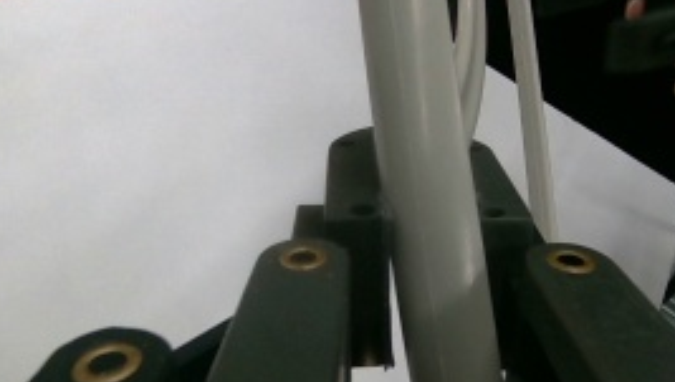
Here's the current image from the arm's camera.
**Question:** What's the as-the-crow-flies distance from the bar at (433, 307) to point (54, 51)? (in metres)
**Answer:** Approximately 0.39 metres

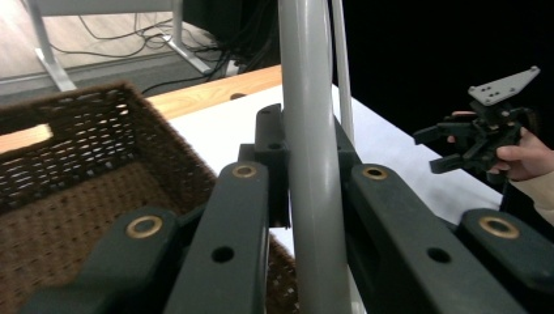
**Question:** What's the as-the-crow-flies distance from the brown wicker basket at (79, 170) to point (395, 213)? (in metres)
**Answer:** Approximately 0.40 metres

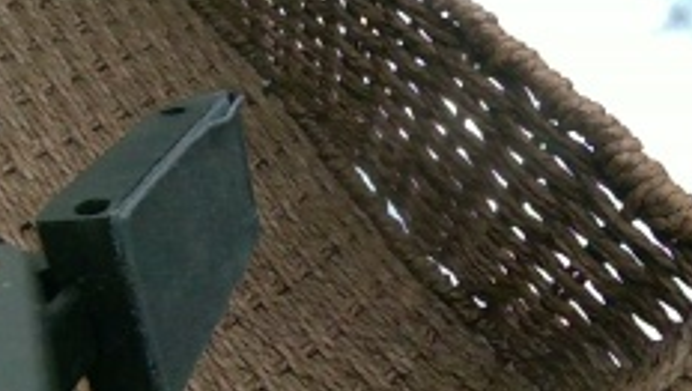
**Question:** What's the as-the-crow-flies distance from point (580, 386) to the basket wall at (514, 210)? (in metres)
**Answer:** Approximately 0.07 metres

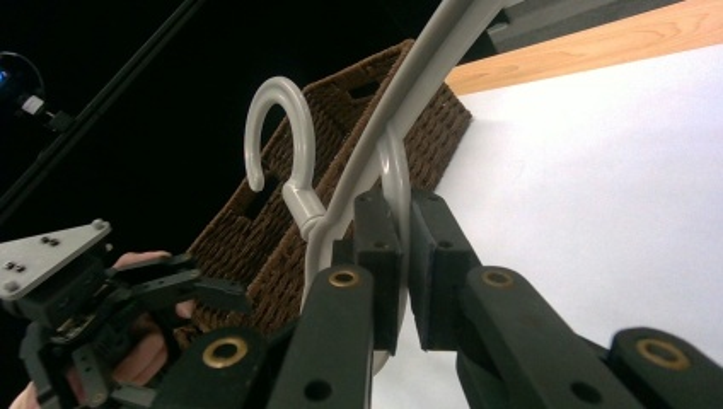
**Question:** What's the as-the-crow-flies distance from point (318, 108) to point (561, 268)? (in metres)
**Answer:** Approximately 0.45 metres

